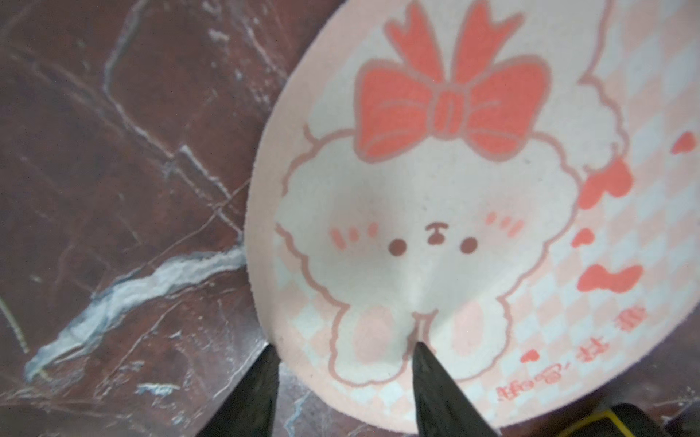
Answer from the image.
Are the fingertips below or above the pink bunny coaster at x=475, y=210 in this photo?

Below.

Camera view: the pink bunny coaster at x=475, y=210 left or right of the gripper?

Right.

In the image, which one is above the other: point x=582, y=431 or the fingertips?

The fingertips.

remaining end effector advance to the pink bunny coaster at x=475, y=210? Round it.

About 0.01 metres.

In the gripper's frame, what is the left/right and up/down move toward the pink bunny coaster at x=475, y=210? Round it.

Right 0.04 metres, then up 0.05 metres.

